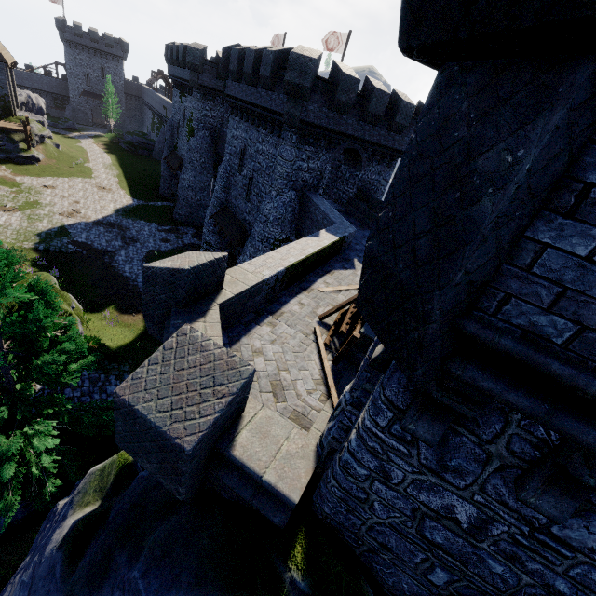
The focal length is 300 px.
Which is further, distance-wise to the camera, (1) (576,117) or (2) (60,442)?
(2) (60,442)

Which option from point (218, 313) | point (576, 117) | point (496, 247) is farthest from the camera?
point (218, 313)

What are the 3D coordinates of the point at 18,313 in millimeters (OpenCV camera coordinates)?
(-7623, 419, 8117)

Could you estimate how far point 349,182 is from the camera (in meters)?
22.3

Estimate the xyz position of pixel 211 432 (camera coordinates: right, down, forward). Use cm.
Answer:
(-111, 173, 383)

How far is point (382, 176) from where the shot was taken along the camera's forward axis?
2270 cm

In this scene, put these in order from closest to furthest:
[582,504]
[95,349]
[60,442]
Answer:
[582,504], [60,442], [95,349]

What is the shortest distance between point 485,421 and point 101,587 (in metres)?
6.37

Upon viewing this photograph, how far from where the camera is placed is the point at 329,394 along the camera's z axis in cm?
688

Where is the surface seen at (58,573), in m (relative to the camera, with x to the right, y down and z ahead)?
(-4.37, 5.01, 5.43)

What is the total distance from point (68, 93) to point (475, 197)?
90.7 meters

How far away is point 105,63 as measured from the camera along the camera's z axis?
61.8 metres

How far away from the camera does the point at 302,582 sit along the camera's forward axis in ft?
11.3

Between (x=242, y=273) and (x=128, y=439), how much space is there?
5.03 metres

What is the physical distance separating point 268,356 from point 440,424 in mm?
5261

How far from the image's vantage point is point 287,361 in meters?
7.44

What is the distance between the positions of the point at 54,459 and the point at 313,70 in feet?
65.2

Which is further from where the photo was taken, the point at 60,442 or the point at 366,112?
the point at 366,112

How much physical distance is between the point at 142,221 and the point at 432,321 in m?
37.3

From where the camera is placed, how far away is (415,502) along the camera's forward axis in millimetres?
3145

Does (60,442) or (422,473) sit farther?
(60,442)

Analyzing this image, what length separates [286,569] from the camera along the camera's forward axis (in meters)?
3.64

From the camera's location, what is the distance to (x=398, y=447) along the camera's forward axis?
9.82 ft
